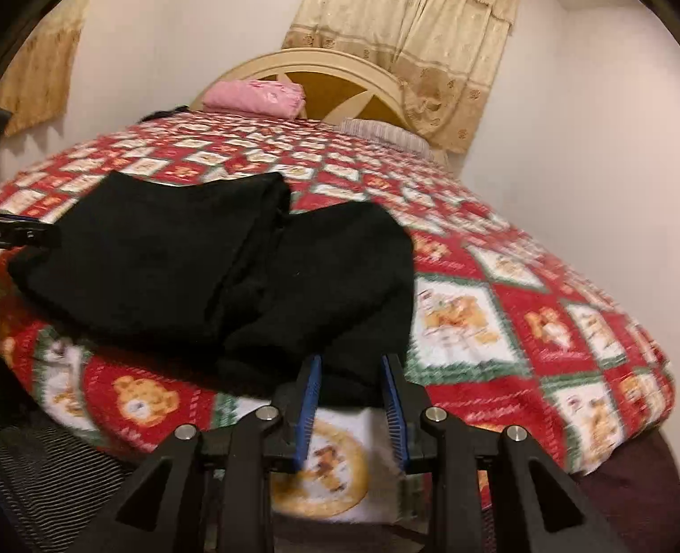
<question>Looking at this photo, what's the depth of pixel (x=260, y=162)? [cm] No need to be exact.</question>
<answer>50</answer>
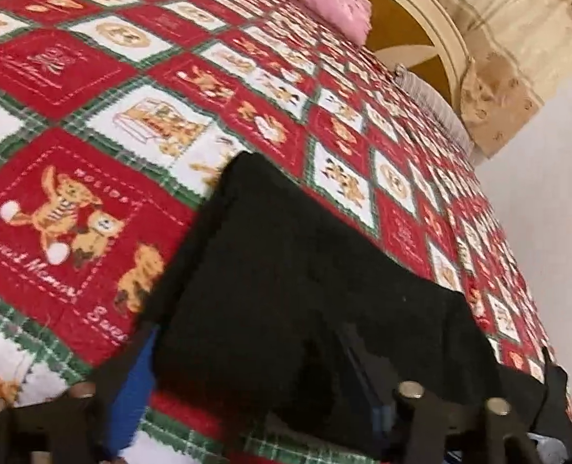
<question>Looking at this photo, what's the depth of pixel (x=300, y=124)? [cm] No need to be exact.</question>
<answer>33</answer>
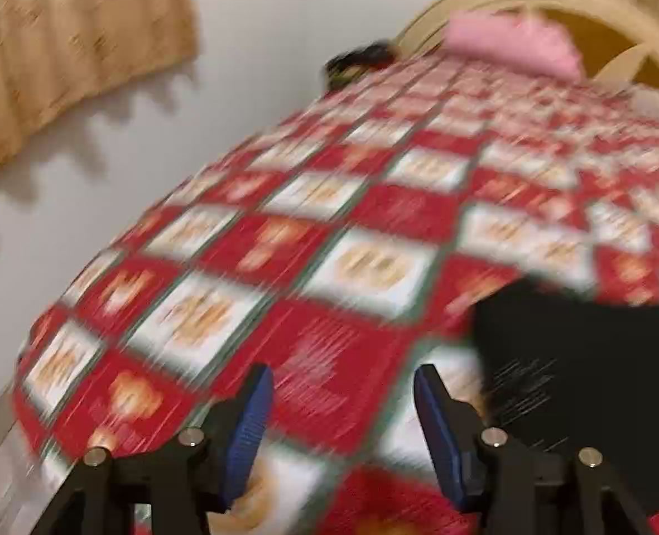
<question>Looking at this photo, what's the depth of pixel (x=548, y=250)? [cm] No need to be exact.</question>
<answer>28</answer>
